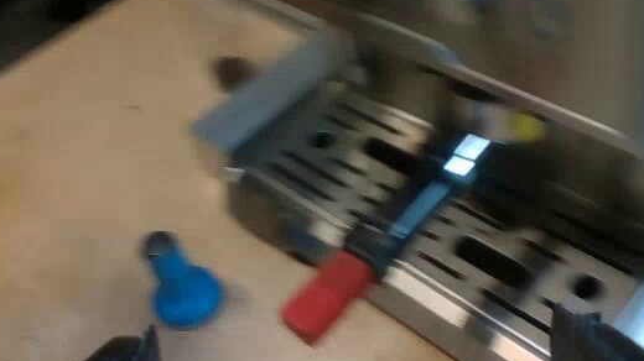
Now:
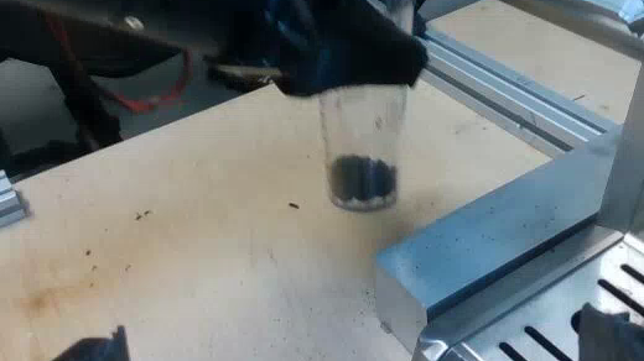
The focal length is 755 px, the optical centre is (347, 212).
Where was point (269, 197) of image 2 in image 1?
[114, 105]
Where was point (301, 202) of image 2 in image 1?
[138, 104]
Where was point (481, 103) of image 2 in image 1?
[259, 8]
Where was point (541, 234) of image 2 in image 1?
[293, 94]
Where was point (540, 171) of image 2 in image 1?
[292, 53]
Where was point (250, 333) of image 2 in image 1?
[119, 196]
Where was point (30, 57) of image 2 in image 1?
out of view
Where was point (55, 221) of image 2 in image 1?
out of view
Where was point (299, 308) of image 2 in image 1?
[149, 175]
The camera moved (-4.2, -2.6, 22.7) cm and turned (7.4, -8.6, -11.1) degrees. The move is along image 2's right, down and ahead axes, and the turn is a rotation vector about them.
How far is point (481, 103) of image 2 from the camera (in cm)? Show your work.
Match in image 1: (259, 8)
Lens distortion: small
Corrected for the turn = (259, 8) rotated by (-7.4, 8.6, 11.1) degrees = (403, 108)
Shift in x = 403 - 481 = -78 px
Pixels from centre = 403 - 347 = 56 px
Depth = (focal length · move right - pixels from centre · move ahead) / shift = (755 · (-4.2) - 56 · 22.7) / (-78) = (-3171 - 1271.2) / (-78) = -4442.2 / (-78) = 57.0 cm
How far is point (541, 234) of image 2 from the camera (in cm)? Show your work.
Match in image 1: (293, 94)
Lens distortion: small
Corrected for the turn = (293, 94) rotated by (-7.4, 8.6, 11.1) degrees = (420, 195)
Shift in x = 420 - 541 = -121 px
Pixels from centre = 420 - 347 = 73 px
Depth = (focal length · move right - pixels from centre · move ahead) / shift = (755 · (-4.2) - 73 · 22.7) / (-121) = (-3171 - 1657.1) / (-121) = -4828.1 / (-121) = 39.9 cm
